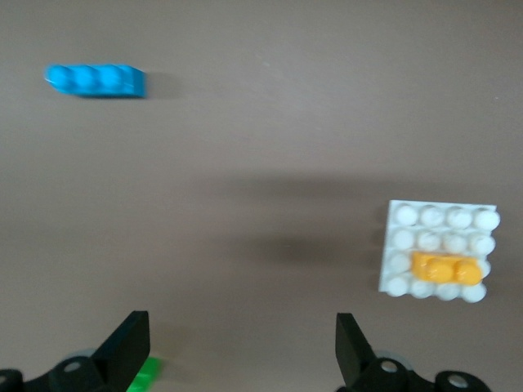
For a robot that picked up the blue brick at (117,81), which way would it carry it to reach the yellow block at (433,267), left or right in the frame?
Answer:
Right
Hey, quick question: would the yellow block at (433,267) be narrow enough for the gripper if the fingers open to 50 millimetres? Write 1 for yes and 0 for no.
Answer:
1
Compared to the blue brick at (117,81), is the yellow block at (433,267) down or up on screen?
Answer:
Down
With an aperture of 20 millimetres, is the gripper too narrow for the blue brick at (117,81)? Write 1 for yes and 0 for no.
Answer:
1
